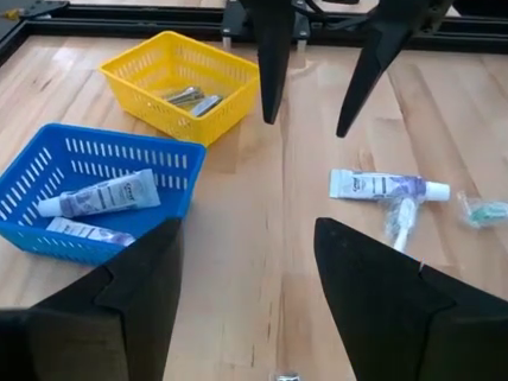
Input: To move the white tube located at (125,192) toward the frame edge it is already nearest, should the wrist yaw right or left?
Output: Right
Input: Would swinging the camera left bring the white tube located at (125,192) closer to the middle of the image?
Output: Yes
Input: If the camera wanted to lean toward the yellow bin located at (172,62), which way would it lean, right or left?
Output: Left
